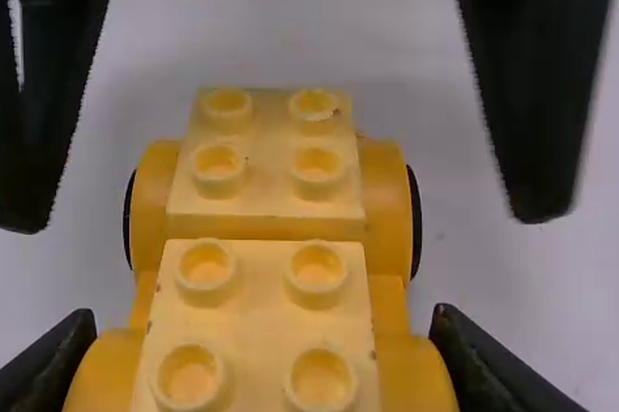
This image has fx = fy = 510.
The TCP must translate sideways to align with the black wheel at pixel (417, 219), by 3 centimeters right.
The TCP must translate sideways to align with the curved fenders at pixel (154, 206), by 2 centimeters left.
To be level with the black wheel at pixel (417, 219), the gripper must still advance 2 centimeters.
